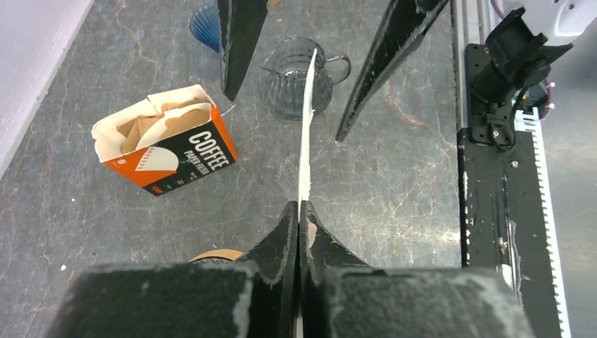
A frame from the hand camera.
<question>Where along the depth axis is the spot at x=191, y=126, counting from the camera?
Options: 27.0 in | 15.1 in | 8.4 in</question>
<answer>15.1 in</answer>
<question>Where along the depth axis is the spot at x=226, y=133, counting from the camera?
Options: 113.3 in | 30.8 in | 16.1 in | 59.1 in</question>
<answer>16.1 in</answer>
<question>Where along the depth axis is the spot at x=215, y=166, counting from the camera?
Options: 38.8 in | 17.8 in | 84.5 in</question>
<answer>17.8 in</answer>
